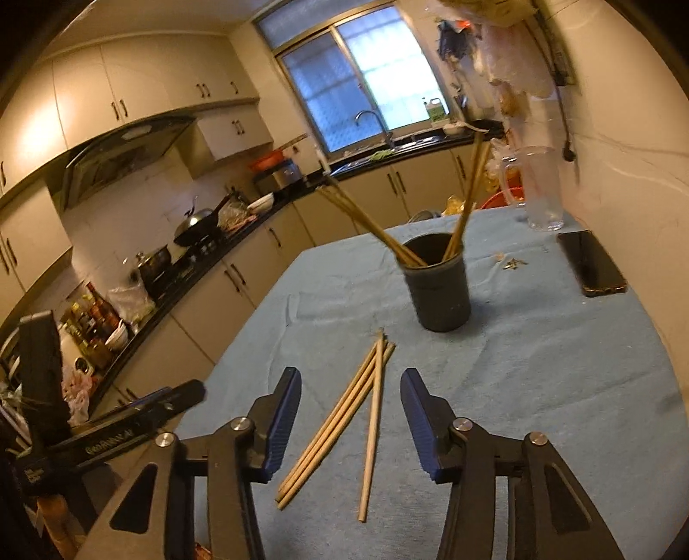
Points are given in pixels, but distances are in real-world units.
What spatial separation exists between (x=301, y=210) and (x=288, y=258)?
367mm

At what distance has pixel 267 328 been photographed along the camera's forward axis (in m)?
0.485

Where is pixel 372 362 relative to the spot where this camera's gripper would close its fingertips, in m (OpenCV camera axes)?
(0.028, 0.034, 0.186)

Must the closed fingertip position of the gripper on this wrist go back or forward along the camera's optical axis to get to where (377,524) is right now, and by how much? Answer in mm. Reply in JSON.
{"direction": "forward", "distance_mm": 34}

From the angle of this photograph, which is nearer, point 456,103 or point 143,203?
point 143,203

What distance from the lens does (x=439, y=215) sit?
0.815 metres

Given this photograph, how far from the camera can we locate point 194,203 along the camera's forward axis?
1519 mm

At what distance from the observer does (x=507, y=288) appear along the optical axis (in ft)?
1.037

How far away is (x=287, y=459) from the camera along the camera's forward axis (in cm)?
24.8

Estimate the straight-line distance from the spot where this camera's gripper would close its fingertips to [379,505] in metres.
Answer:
0.146

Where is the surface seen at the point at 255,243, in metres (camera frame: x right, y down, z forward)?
(-0.510, -0.333, 1.362)

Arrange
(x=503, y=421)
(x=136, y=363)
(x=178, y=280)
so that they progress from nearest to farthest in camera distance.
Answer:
(x=503, y=421), (x=136, y=363), (x=178, y=280)

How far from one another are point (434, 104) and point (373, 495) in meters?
2.078

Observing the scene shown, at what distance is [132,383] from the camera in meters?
0.696

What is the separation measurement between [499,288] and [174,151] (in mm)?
2051

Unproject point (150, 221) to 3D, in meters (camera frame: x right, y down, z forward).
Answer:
(-1.209, -0.509, 1.227)

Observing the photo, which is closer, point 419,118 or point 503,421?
point 503,421

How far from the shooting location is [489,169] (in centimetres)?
100.9

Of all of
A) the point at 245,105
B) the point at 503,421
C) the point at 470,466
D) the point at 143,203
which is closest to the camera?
the point at 470,466

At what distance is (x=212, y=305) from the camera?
108.0cm

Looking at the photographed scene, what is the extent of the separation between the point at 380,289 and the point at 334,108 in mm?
2037

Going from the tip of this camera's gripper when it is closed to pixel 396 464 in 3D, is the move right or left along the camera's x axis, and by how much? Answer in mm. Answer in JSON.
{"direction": "right", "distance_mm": 42}

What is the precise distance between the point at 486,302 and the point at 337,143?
6.897ft

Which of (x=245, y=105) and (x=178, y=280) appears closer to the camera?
(x=178, y=280)

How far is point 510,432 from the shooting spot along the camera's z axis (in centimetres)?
18.1

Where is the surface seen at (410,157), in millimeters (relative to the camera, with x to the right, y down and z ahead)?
(338, -803, 1267)

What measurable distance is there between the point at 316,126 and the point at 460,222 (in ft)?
7.101
